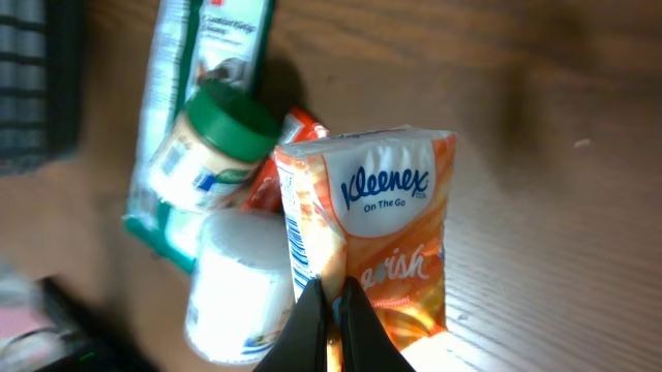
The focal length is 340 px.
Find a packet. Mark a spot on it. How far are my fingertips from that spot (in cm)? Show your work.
Where the fingertips would meet: pixel (327, 307), depth: about 9.5 cm
Packet: pixel (366, 180), depth: about 8.8 cm
Ahead = object depth - fingertip depth = 8.8 - 9.5 = -0.7 cm
Right of the fingertips: about 1.0 cm
Down from the fingertips: about -3.6 cm
Total distance = sqrt(ahead^2 + right^2 + down^2) = sqrt((-0.7)^2 + 1.0^2 + (-3.6)^2) = 3.8 cm
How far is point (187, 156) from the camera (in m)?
0.226
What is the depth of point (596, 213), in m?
0.168
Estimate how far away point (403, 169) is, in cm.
9.3
